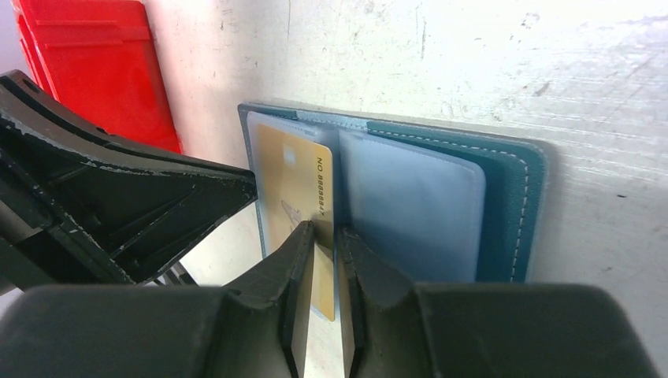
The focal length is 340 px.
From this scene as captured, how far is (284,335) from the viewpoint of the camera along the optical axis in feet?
0.216

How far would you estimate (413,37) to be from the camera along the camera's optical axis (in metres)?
0.102

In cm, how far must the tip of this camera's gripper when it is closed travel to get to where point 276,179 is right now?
3.8

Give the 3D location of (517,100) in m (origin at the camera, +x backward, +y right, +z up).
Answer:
(-0.085, 0.047, 0.022)

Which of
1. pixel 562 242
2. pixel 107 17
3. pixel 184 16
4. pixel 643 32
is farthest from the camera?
pixel 107 17

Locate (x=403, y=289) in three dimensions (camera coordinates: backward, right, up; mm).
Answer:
(-77, 16, -23)

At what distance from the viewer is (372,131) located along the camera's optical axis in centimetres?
12.3

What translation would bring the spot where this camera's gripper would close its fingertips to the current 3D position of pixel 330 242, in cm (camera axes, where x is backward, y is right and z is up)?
(0.3, 0.3, -0.5)

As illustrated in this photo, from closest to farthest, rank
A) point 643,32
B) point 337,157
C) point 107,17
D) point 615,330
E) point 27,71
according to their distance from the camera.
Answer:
point 615,330 → point 643,32 → point 337,157 → point 107,17 → point 27,71

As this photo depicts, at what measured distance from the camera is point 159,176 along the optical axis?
0.160m

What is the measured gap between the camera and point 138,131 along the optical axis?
0.937 ft

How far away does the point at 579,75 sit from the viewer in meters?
0.074

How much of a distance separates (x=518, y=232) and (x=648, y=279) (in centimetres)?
2.7

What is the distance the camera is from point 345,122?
0.133 m

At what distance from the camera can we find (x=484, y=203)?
96 millimetres

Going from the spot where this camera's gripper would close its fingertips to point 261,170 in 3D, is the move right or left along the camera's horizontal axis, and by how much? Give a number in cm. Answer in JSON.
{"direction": "left", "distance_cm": 3.4}

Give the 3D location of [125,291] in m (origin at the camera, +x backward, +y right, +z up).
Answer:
(-0.033, -0.020, -0.010)

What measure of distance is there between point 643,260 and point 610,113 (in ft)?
0.109

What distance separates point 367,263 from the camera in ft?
0.315

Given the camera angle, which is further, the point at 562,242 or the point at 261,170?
the point at 261,170

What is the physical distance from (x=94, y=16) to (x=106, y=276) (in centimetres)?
20.6

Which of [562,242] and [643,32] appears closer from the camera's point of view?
[643,32]

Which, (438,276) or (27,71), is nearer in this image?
(438,276)

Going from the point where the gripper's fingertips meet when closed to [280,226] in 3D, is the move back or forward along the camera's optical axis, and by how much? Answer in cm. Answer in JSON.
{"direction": "forward", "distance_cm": 3.1}

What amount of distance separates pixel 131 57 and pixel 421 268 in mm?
280

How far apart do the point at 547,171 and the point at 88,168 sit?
165 millimetres

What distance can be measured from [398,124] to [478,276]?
0.055 metres
